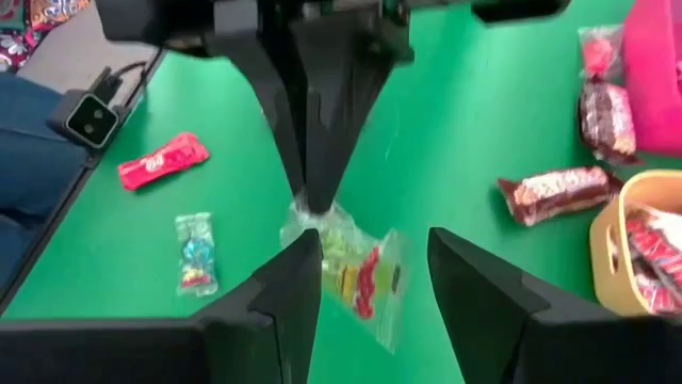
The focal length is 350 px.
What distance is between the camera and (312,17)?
120mm

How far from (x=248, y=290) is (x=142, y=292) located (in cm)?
29.1

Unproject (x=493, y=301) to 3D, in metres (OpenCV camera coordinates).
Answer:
(0.031, 0.022, 0.068)

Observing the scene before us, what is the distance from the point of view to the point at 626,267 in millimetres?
214

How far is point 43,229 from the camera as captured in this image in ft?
1.116

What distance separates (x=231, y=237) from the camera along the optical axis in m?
0.314

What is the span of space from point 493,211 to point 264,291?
27.3cm

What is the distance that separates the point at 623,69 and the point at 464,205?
21.1cm

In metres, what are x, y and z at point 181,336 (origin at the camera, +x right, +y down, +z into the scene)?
(-0.015, 0.014, 0.033)

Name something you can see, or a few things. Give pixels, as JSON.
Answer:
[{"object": "clear greenish candy bag", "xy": [347, 260]}]

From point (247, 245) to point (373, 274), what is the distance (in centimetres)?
20.8

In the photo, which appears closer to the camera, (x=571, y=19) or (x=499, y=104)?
(x=499, y=104)

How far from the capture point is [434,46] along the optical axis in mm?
381

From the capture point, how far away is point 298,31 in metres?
0.124

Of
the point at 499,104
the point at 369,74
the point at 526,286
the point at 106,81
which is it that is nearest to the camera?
the point at 526,286

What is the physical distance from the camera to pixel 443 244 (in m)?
0.091

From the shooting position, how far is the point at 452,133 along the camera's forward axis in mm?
332

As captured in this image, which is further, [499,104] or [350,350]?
[499,104]
